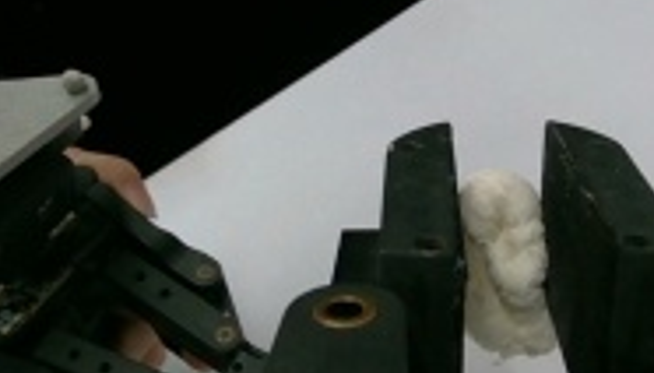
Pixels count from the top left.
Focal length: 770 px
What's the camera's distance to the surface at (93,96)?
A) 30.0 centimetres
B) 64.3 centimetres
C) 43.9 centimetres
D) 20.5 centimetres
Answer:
D
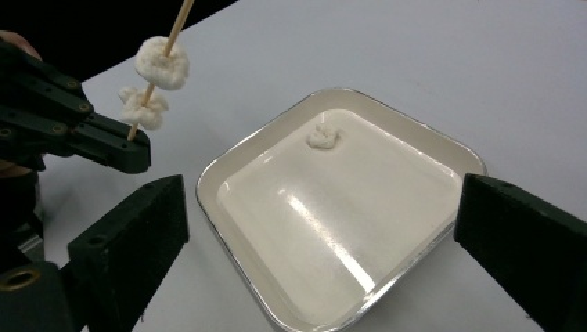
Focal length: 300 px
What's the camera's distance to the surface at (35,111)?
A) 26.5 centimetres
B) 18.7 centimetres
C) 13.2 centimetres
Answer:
B
